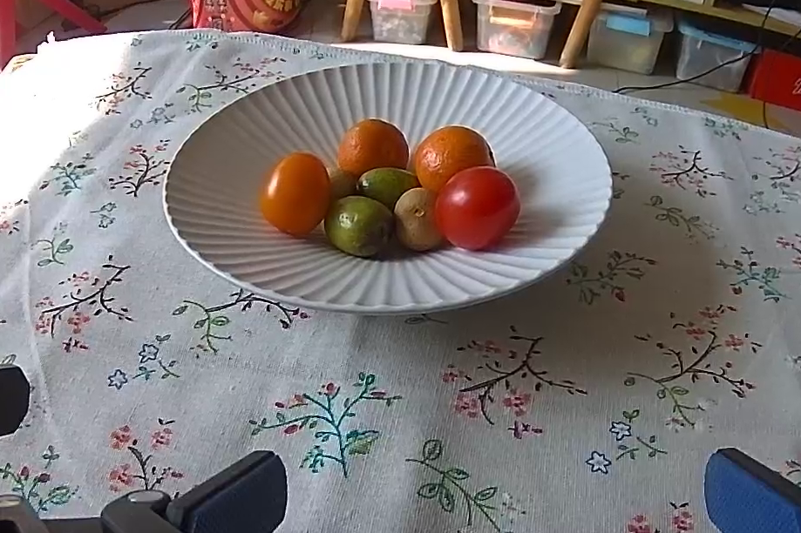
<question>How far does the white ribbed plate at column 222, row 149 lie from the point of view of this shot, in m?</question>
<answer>0.310</answer>
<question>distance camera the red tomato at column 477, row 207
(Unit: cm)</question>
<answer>27.0</answer>
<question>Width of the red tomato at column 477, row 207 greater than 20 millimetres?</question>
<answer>Yes.</answer>
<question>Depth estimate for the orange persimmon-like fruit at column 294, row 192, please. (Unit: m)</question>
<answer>0.277</answer>
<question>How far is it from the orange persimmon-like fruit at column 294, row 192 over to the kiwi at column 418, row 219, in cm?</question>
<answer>5.8</answer>
